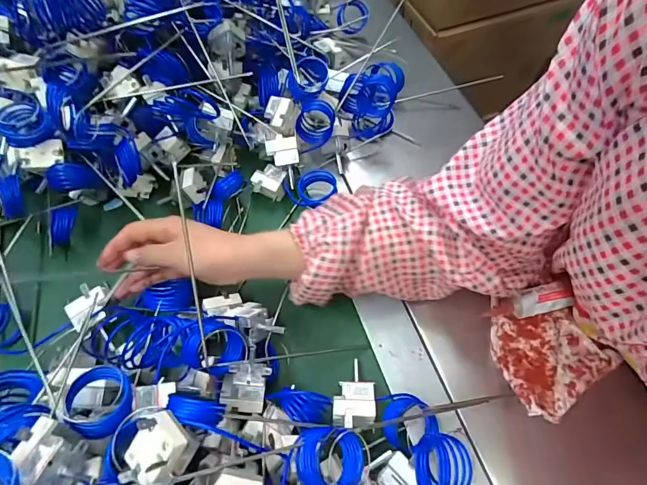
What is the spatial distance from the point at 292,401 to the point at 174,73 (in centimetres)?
35.9

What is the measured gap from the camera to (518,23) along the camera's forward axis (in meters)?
1.058

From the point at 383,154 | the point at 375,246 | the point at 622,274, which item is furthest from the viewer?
the point at 383,154

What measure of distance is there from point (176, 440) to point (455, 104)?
0.516 m

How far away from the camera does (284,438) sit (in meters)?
0.302

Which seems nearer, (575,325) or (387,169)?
(575,325)

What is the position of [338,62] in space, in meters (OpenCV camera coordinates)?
(0.022, -0.259, 0.563)

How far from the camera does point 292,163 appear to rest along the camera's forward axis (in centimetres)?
43.4

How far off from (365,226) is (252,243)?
0.103 meters

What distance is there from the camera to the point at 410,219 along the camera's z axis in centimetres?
34.3

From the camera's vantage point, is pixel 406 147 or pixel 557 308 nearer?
pixel 557 308

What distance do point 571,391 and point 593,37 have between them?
27.9 centimetres

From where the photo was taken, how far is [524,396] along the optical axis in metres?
0.333

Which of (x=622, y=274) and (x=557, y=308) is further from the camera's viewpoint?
(x=557, y=308)

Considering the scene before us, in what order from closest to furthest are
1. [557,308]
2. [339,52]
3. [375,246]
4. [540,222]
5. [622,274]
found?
[622,274] < [540,222] < [375,246] < [557,308] < [339,52]

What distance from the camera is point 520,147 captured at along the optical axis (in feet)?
0.887

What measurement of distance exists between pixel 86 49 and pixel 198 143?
139mm

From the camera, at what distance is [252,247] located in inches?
13.91

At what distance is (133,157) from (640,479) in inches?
22.72

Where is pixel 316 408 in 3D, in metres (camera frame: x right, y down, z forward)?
(-0.006, 0.139, 0.327)

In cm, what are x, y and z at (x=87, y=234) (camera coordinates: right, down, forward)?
(-26.3, -0.9, 43.6)

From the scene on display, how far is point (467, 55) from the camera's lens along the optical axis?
1.103 meters

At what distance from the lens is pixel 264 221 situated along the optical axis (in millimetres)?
460
